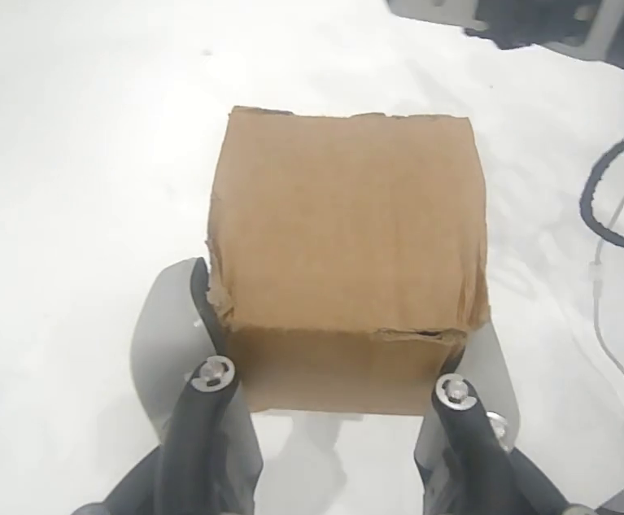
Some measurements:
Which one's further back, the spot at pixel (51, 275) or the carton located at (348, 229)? the spot at pixel (51, 275)
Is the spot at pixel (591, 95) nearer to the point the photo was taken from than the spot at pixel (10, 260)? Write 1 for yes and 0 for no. 0
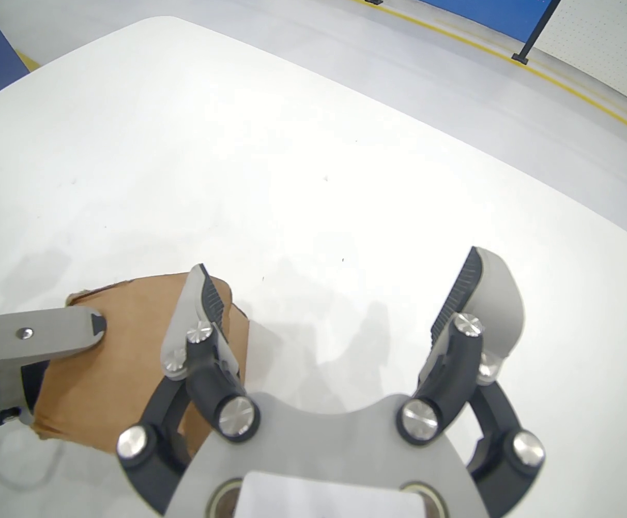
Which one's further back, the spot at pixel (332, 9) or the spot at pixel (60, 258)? the spot at pixel (332, 9)
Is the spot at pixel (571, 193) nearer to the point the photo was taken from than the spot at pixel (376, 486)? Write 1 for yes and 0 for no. 0
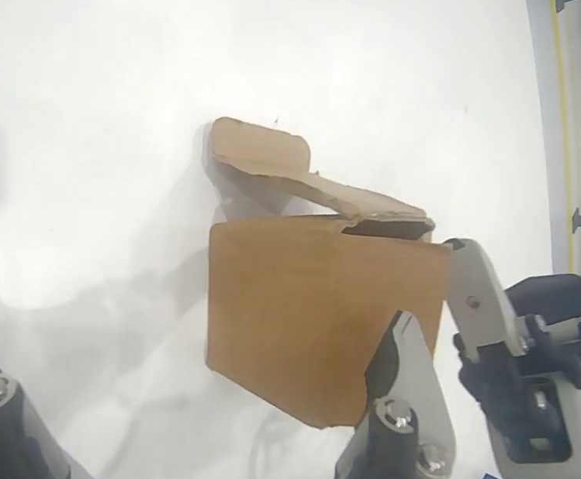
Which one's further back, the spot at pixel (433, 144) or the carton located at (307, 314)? the spot at pixel (433, 144)
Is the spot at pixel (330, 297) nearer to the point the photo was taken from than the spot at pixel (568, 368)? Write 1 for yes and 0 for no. 1
